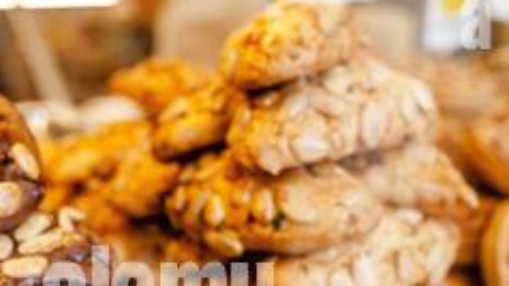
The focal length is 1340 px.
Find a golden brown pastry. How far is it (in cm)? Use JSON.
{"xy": [270, 208], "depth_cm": 57.1}
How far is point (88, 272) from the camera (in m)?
0.539
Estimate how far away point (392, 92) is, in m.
0.590
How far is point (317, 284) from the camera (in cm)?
58.2
